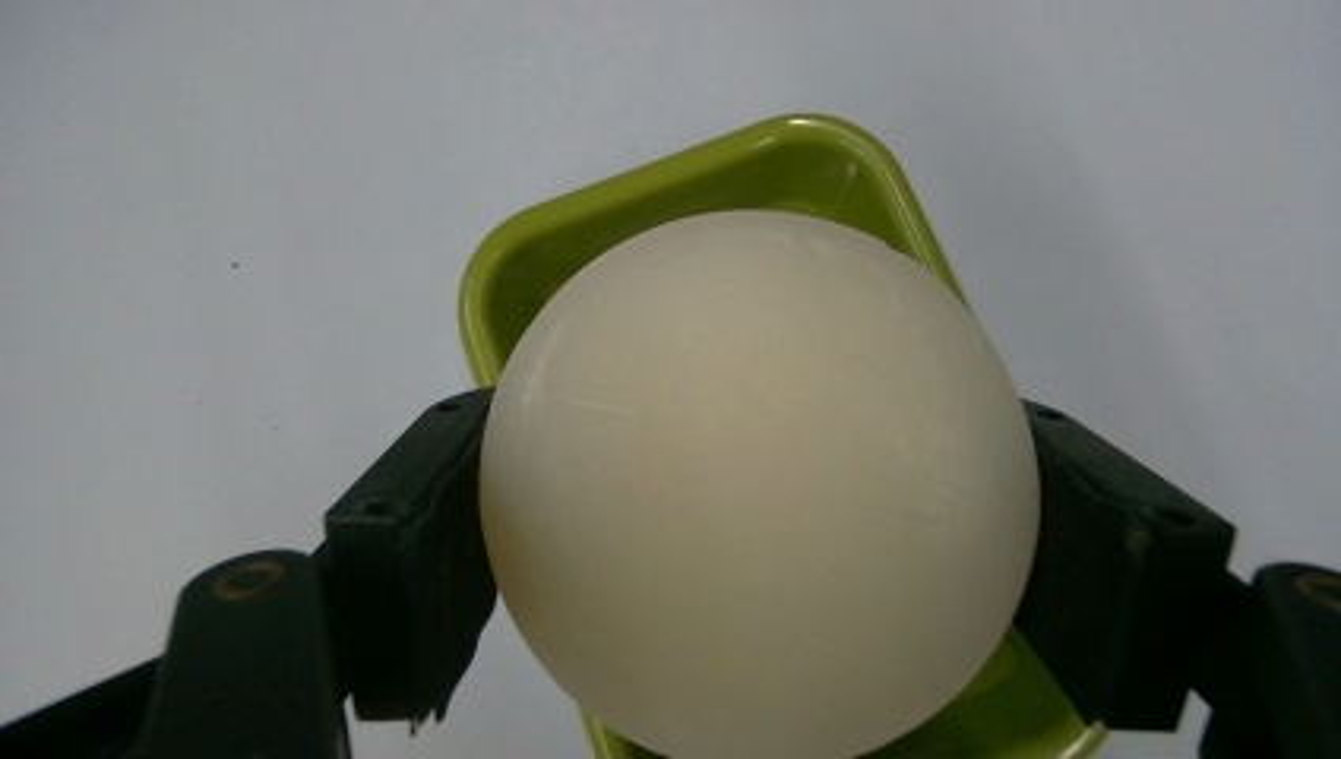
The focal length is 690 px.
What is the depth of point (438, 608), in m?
0.069
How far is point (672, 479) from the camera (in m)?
0.073
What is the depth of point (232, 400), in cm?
17.2
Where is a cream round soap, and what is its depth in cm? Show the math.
Pixel: (760, 475)
Edge pixels: (482, 485), (1035, 485)
Apparent size = 1035 − 482 = 553 px
Physical size ≈ 6.2 cm
Depth = focal length × physical size ÷ apparent size = 690 × 6.2 ÷ 553 = 7.7 cm
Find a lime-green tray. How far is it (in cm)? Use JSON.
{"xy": [801, 166], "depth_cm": 14.1}
